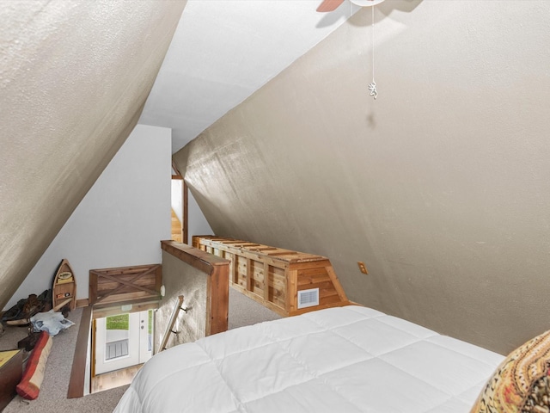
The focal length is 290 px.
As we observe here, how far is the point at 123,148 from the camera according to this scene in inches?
160

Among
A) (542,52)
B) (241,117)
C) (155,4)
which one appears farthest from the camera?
(241,117)

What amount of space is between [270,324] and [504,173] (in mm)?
1711

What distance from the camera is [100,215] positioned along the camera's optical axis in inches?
158

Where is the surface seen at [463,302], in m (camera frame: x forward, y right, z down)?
(2.54, 1.66, 0.84)

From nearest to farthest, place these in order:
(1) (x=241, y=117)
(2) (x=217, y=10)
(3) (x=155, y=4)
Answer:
(3) (x=155, y=4), (2) (x=217, y=10), (1) (x=241, y=117)

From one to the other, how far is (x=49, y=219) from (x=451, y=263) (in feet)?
10.3

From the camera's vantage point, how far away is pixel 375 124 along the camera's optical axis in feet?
7.21

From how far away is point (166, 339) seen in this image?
3.76 m

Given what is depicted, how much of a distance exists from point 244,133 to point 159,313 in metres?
3.07

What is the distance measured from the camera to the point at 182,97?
318 centimetres

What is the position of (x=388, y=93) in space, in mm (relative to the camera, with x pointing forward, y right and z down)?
(1986, 784, -778)

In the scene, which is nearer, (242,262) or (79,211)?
(79,211)

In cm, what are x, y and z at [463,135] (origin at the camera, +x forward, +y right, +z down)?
(179, 117, -44)

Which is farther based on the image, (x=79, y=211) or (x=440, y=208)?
(x=79, y=211)

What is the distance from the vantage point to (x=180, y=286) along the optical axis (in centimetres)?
344

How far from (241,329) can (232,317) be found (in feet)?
7.44

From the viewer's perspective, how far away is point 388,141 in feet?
7.23

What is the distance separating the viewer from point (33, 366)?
228 centimetres

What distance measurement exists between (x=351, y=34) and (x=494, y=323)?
255cm

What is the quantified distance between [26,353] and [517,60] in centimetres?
415

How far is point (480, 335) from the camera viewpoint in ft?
8.43

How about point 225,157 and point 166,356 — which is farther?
point 225,157
